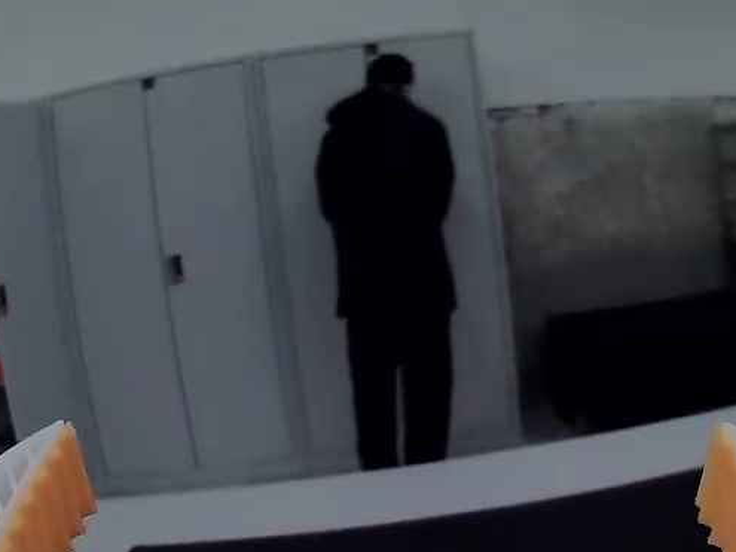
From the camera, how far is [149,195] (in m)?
3.64

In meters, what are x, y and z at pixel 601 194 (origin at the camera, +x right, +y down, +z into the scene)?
(1.228, -0.440, 4.178)

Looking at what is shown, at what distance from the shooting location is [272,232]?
3662 millimetres

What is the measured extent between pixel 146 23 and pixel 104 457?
2.14 m

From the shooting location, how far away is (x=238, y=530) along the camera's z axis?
3.127 ft

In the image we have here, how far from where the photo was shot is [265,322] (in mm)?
3688

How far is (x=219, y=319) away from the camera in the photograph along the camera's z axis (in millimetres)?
3688

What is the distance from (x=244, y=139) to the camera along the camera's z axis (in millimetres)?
3627

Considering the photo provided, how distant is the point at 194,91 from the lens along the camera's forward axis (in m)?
3.61

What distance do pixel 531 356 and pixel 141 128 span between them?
90.04 inches

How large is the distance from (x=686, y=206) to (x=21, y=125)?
346.2 centimetres

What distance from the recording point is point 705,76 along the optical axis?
4129mm

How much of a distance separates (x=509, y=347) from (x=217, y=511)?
2.78m

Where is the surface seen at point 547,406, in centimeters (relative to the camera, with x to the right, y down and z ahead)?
(93.9, 68.2, 417.7)

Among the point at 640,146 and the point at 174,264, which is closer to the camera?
the point at 174,264

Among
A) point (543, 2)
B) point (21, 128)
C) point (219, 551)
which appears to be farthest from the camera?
point (543, 2)

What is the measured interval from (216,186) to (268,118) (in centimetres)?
38.7

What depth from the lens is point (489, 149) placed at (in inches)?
143.36

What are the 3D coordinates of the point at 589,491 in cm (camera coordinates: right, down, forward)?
(25.9, 25.2, 90.7)

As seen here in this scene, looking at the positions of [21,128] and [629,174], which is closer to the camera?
[21,128]

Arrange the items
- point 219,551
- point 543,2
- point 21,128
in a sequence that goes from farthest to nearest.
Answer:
point 543,2, point 21,128, point 219,551

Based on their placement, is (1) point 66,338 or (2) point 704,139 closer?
(1) point 66,338

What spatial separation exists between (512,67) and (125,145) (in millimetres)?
1986
